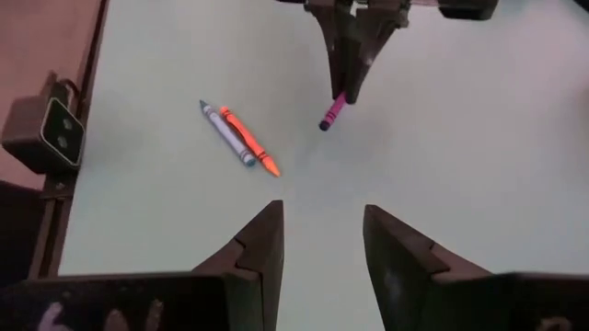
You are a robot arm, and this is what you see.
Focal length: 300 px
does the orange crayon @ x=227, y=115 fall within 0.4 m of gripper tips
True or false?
True.

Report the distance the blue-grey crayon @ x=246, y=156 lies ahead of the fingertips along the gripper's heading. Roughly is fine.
About 6 in.

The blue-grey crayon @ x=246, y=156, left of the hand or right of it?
Left.

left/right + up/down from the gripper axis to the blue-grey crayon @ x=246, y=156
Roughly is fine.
2 in to the left, then 1 in down.

